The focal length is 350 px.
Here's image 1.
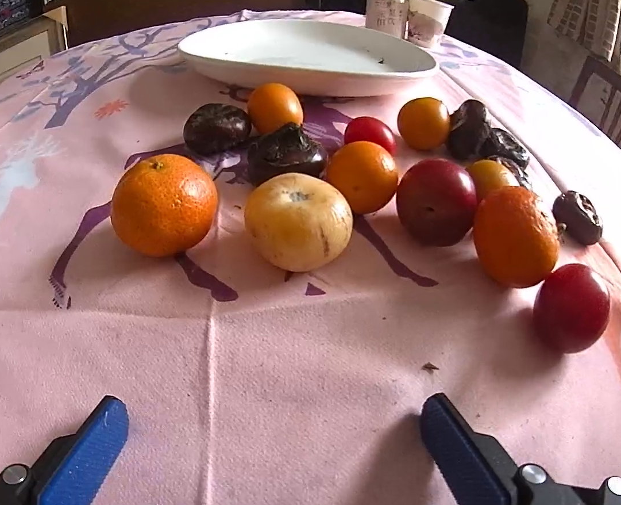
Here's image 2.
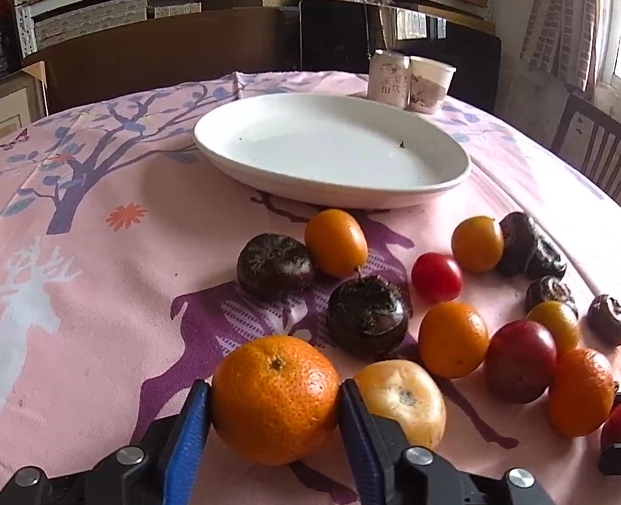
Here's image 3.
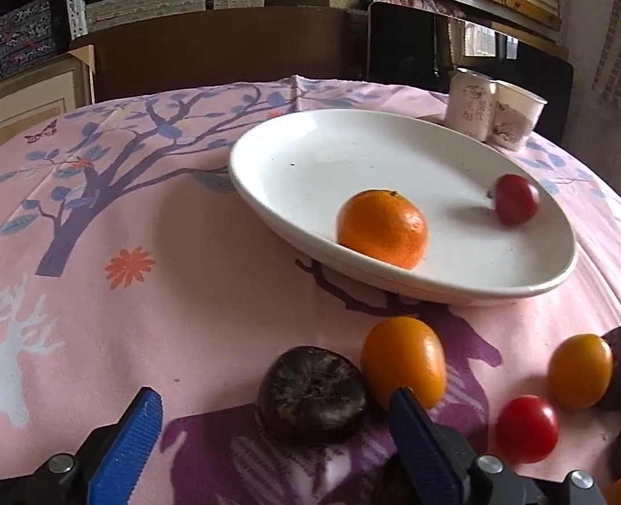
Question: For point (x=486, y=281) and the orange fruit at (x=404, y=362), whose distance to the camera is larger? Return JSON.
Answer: {"answer": "point (x=486, y=281)"}

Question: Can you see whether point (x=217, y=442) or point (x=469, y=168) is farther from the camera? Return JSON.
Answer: {"answer": "point (x=469, y=168)"}

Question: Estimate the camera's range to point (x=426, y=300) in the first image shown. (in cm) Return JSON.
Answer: {"answer_cm": 14.0}

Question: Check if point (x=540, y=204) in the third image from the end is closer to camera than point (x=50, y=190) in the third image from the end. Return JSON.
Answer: {"answer": true}

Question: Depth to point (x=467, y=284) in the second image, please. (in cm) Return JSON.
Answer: {"answer_cm": 21.5}

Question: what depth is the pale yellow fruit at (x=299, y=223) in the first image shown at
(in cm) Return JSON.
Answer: {"answer_cm": 12.7}

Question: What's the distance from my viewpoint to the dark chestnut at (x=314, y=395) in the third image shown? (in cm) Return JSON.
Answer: {"answer_cm": 11.6}

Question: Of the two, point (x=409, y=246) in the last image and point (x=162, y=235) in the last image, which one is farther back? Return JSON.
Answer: {"answer": "point (x=162, y=235) in the last image"}

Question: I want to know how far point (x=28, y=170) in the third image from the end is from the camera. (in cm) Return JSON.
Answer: {"answer_cm": 19.8}

